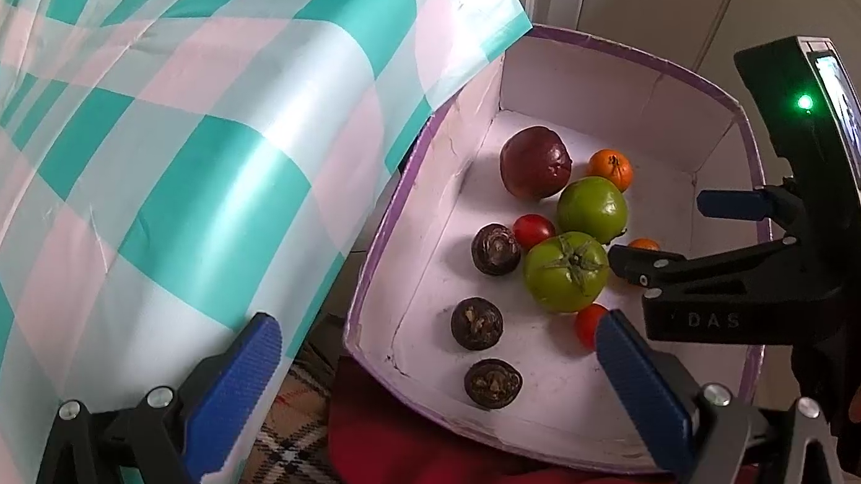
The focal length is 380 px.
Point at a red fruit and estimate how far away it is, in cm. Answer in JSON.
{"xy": [532, 230], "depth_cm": 30.4}
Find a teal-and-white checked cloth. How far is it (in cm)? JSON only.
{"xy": [191, 82], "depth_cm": 11.2}
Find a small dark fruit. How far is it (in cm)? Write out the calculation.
Location: (494, 246)
Edges: (483, 227), (506, 274)
Apparent span = √((506 - 483)² + (274 - 227)²) = 52 px
Actual span ≈ 4.2 cm
Depth = focal length · actual span / apparent span = 380 · 4.2 / 52 = 30.7 cm
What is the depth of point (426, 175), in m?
0.261
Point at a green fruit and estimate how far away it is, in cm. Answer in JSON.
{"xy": [566, 269], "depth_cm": 25.5}
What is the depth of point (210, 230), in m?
0.092
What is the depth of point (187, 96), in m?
0.108
